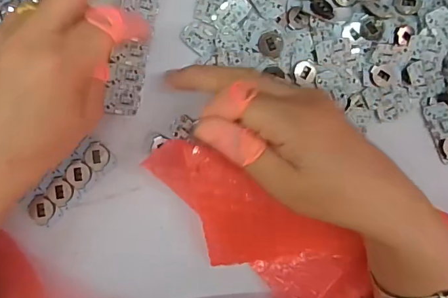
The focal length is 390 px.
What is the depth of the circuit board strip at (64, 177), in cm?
28.6
